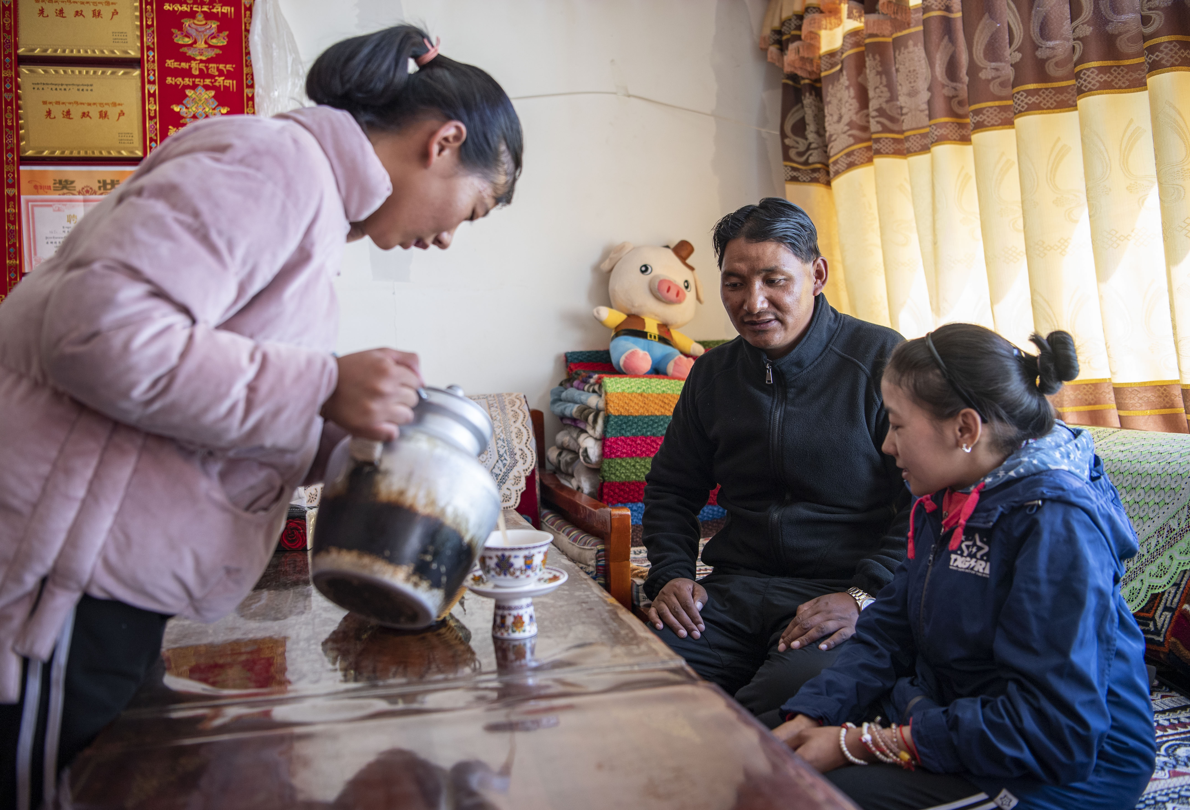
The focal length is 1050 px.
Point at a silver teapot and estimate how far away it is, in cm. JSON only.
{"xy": [406, 514], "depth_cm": 106.9}
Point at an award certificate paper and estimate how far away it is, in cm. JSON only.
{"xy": [60, 203], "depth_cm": 246.1}
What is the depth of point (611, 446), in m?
2.346
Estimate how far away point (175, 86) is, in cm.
250.0
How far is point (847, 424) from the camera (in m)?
1.745
